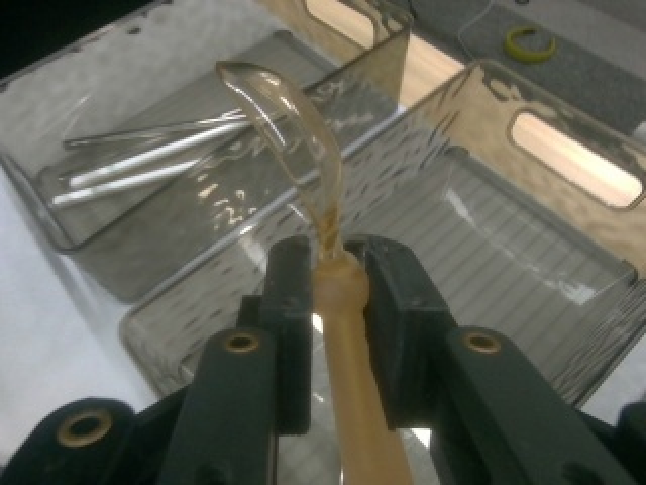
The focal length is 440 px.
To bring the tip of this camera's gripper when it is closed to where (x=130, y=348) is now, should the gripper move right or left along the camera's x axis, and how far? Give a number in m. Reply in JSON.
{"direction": "left", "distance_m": 0.087}

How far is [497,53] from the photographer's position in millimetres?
1421

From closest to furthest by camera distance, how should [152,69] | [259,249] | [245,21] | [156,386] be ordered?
[156,386], [259,249], [152,69], [245,21]

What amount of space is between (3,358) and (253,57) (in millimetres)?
304

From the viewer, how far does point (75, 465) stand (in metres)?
0.05

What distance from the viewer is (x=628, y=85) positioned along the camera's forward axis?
1.36 m

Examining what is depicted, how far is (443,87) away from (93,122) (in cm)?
26.3

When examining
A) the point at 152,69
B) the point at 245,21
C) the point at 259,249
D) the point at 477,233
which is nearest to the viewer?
the point at 259,249

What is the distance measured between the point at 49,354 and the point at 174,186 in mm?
137

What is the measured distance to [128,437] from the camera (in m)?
0.05

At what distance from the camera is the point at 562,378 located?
0.23m

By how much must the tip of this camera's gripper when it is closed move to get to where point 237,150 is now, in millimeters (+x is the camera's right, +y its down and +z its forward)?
(-51, -59, 135)

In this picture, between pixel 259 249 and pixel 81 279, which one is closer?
pixel 259 249

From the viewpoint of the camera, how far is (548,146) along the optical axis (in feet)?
0.91

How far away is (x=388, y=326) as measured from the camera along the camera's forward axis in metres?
0.08

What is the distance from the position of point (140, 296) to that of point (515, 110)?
0.26 meters

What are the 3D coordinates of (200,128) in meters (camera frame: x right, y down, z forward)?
(-0.098, -0.091, 0.345)

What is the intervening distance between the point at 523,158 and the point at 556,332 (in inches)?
4.45

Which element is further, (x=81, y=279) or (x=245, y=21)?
(x=245, y=21)

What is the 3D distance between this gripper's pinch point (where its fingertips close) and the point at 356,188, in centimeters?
16.4

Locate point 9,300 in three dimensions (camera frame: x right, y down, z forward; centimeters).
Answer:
(-20.9, 3.8, 27.9)

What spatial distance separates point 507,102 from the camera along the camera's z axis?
0.28 metres

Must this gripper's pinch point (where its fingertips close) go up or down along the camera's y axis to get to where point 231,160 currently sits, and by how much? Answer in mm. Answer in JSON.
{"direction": "up", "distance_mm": 54}

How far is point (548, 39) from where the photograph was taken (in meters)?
1.46

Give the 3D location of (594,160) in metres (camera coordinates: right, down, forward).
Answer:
(0.155, -0.047, 0.260)

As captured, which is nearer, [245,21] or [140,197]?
[140,197]

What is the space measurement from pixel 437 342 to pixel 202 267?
158 millimetres
